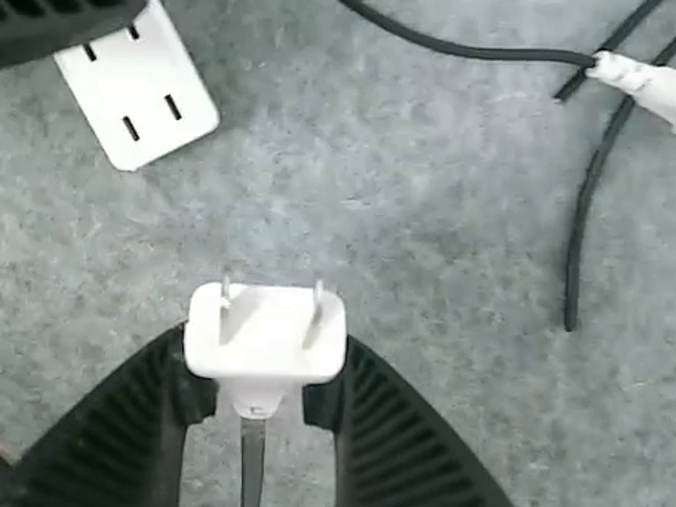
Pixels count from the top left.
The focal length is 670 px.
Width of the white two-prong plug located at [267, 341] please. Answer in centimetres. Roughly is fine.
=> About 3 cm, judging by the image.
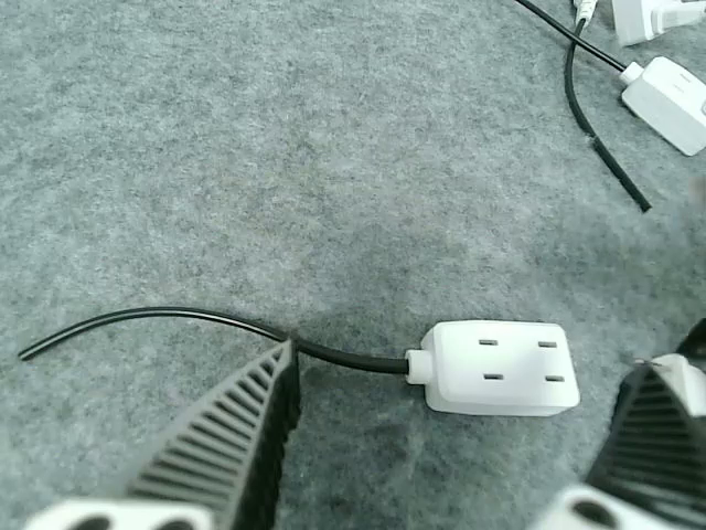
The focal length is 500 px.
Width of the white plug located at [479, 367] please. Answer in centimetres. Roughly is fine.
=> About 3 cm, judging by the image.
